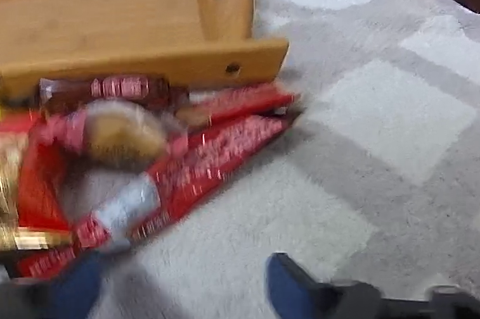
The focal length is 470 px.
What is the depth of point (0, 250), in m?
0.175
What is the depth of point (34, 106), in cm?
24.0
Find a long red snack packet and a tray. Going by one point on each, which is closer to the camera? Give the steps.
Long red snack packet: pixel (178, 182), depth ≈ 20.4 cm
Tray: pixel (175, 14), depth ≈ 34.6 cm
Depths: 20.4 < 34.6
Answer: long red snack packet
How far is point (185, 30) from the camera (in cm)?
31.9
